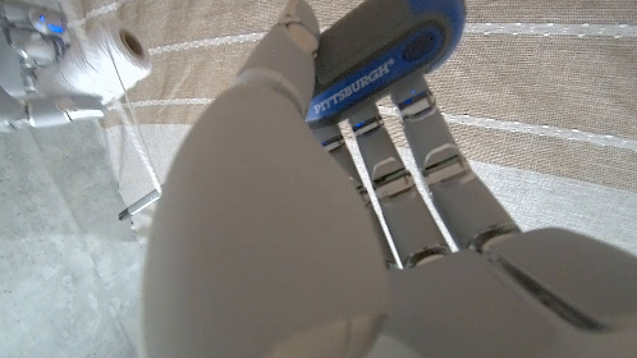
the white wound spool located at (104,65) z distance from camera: 26 centimetres
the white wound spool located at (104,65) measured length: 8 centimetres
